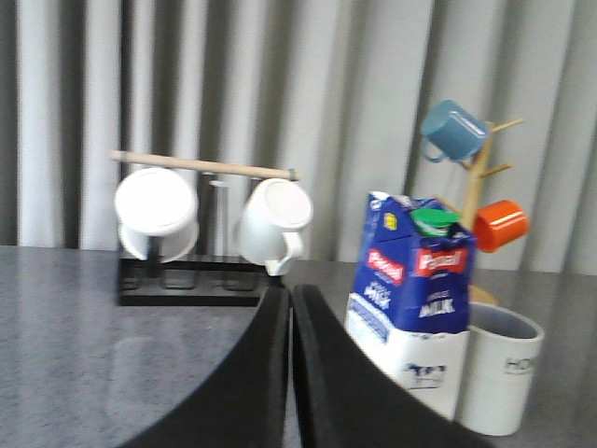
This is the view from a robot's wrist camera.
estimated 3D distance, pixel (447, 50) to pixel (80, 101) (cm):
62.7
depth to pixel (549, 248) (cm):
101.1
pixel (273, 82) z distance from camera (cm):
77.1
